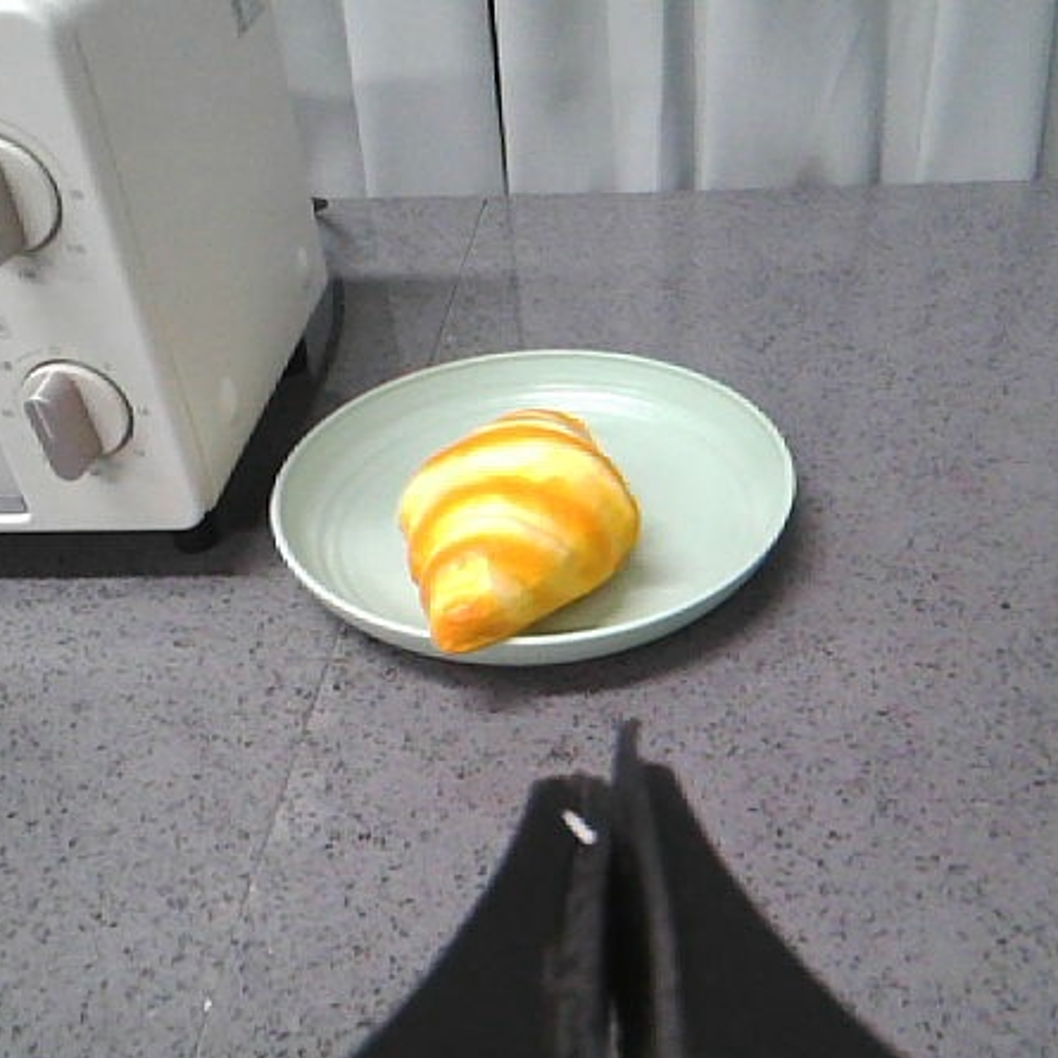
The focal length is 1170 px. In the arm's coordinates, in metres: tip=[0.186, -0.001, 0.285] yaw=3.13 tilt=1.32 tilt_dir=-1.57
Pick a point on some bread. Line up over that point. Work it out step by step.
Bread: pixel (521, 517)
Where the gripper would land: below the picture
Gap right in the picture ≈ -0.032 m
Gap up in the picture ≈ 0.232 m
Picture right, in the arm's axes = (cos(yaw), sin(yaw)) = (cos(3.13), sin(3.13)) = (-1.000, 0.012)
Picture up, in the arm's axes = (-sin(yaw), cos(yaw)) = (-0.012, -1.000)
Move = gap right × picture right + gap up × picture up = -0.032 × (-1.000, 0.012) + 0.232 × (-0.012, -1.000) = (0.029, -0.232) m
New position = tip + move = (0.186, -0.001) + (0.029, -0.232) = (0.215, -0.233) m
Length of the move = √(0.029² + (-0.232)²) = 0.234 m
Lined up already (within 0.02 m)? 0.234 ≥ 0.02, so no
